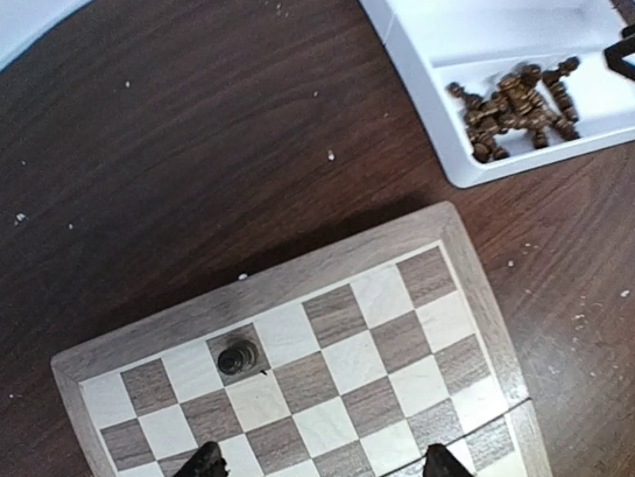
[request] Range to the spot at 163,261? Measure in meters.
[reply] 0.253 m
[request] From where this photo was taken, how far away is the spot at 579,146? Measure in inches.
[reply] 9.9 in
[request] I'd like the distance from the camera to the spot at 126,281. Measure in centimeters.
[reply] 24.9 cm
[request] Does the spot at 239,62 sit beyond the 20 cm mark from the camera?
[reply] yep
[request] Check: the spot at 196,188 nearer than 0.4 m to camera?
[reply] yep
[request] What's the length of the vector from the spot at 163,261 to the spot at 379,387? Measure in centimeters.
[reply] 16.3 cm
